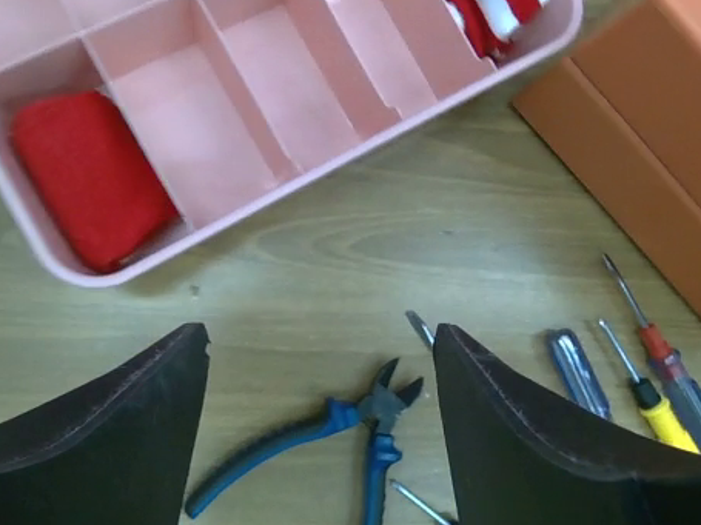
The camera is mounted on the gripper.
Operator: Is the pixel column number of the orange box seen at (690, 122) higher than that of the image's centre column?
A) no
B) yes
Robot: B
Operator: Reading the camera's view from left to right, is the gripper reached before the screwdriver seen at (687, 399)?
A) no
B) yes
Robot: B
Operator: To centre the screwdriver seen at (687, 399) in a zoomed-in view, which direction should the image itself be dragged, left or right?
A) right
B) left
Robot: B
